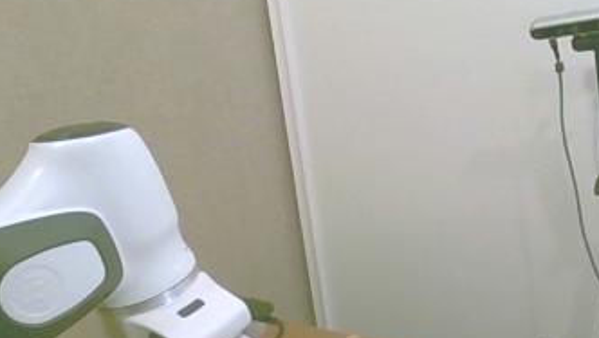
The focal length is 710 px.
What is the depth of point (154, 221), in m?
0.516
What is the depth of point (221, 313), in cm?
52.3
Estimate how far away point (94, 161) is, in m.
0.487
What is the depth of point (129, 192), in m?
0.501
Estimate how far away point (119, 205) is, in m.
0.498
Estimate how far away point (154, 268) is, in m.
0.524
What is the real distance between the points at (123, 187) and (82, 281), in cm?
7.2
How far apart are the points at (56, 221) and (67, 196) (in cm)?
2.3
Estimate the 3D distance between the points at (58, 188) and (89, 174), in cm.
2.2
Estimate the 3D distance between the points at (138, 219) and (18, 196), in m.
0.079
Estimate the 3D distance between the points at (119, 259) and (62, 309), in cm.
5.2
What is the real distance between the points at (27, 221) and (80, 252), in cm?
3.8
